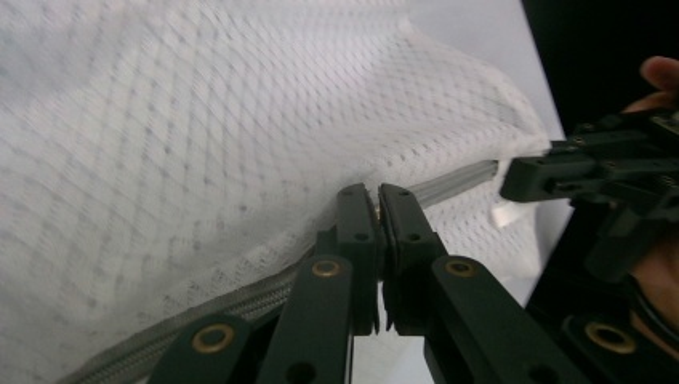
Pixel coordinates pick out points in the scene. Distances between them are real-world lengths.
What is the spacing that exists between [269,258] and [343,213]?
0.03 m

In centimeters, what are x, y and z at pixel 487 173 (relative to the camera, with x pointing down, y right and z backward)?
(-1.1, 8.4, -19.7)

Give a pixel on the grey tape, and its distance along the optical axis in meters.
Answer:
(241,301), 0.102 meters

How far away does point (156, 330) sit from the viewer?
3.49 inches

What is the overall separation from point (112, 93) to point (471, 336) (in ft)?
0.32

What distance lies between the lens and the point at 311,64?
15.7 centimetres

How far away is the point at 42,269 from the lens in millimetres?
78

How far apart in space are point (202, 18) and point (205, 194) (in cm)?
5.5

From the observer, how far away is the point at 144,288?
0.296ft

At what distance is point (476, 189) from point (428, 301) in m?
0.14

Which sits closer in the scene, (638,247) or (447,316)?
(447,316)

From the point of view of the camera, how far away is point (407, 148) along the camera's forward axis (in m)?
0.16

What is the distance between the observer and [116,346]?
84 mm

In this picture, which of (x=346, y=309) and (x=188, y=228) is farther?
(x=188, y=228)

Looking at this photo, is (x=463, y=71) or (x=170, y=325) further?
(x=463, y=71)

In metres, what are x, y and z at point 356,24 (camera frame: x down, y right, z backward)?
(-0.087, 0.009, -0.180)

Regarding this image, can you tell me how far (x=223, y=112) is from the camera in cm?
11.0

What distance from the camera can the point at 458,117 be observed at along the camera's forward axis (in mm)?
187
